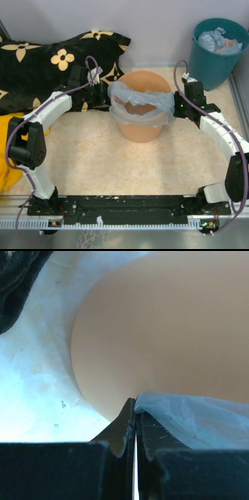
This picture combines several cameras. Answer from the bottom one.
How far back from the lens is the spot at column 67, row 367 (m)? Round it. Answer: approximately 0.26 metres
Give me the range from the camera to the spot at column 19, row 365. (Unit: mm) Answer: approximately 229 millimetres
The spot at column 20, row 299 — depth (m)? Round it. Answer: approximately 0.20 metres
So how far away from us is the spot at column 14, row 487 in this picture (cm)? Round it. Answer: approximately 3 centimetres
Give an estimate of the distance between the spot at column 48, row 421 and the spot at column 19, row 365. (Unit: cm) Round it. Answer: approximately 7 centimetres
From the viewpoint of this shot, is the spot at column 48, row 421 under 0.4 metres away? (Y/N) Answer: Y
